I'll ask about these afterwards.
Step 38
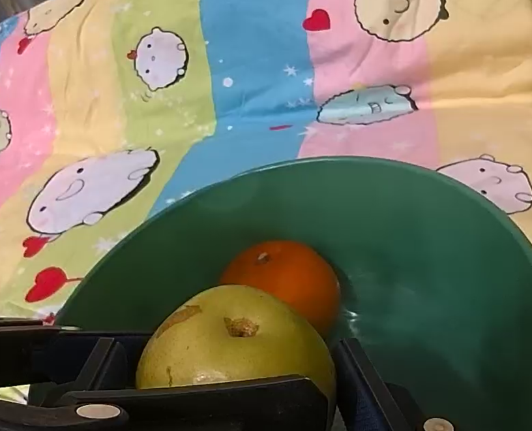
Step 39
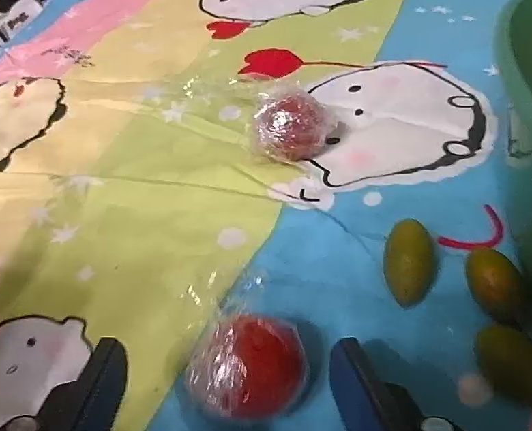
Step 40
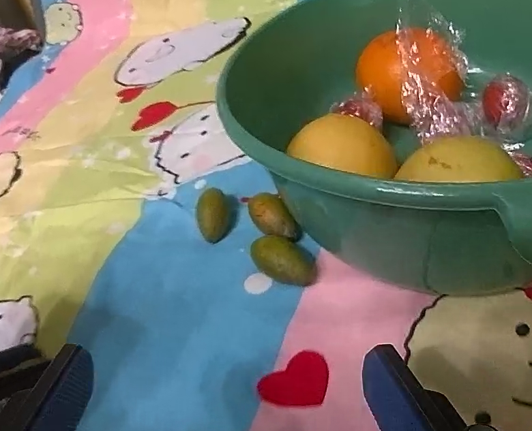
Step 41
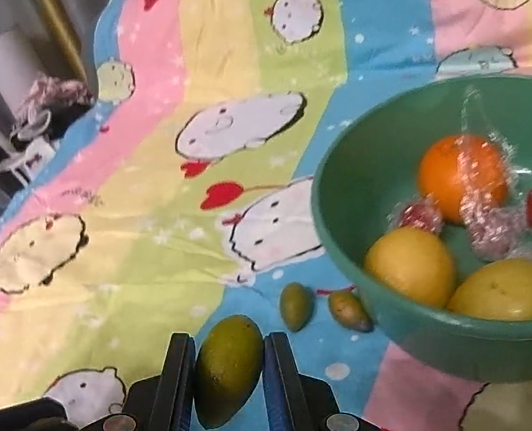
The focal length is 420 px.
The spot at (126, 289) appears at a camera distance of 324 mm.
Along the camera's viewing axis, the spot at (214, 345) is 113 mm out.
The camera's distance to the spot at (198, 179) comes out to 424 mm.
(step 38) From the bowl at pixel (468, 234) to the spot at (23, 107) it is 603 mm.
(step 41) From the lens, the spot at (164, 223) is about 380 mm away.
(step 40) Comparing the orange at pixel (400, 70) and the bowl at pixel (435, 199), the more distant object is the orange.
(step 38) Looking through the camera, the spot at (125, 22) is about 453 mm away.
